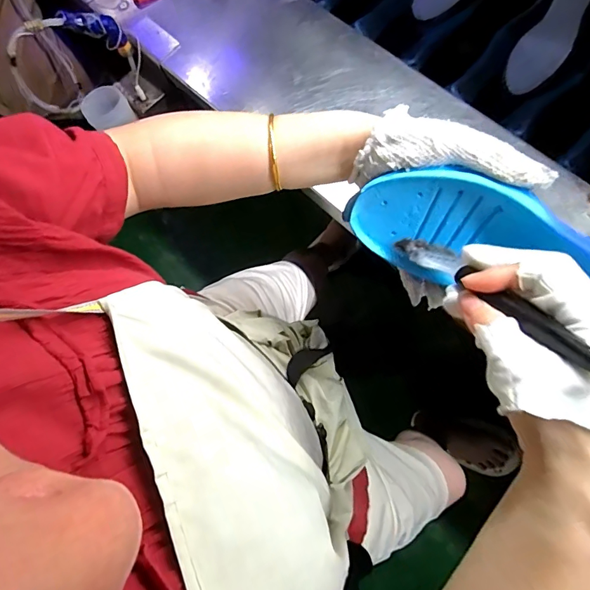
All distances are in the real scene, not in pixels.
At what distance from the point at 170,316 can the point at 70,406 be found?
0.084 m

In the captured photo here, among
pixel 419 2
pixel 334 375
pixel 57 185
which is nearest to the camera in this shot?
pixel 57 185

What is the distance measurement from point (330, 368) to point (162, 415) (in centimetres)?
30.6

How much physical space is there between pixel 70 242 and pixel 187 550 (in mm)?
182

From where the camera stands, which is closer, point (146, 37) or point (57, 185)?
point (57, 185)

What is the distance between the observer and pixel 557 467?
230mm

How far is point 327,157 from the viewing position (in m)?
0.324

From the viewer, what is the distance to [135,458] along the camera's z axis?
0.754 ft

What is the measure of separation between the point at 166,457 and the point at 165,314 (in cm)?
9.0

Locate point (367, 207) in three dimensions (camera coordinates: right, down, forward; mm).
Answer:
(56, -68, 328)

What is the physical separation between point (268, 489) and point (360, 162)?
0.743 feet

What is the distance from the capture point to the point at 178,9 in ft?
2.163

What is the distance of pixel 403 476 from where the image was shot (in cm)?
64.0

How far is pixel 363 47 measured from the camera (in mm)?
611

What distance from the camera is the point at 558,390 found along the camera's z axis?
0.224 m

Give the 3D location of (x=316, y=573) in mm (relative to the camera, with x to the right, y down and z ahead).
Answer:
(11, 146, 245)

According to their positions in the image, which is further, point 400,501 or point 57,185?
point 400,501

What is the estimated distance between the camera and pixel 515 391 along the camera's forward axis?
0.228 meters

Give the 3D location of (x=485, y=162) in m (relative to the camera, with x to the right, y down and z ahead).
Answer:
(0.125, -0.089, 0.281)

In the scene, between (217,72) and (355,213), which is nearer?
(355,213)

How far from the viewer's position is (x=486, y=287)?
0.866 feet

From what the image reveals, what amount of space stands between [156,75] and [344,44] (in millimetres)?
305

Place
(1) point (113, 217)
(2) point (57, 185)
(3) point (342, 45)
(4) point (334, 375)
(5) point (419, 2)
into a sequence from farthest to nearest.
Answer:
1. (5) point (419, 2)
2. (3) point (342, 45)
3. (4) point (334, 375)
4. (1) point (113, 217)
5. (2) point (57, 185)
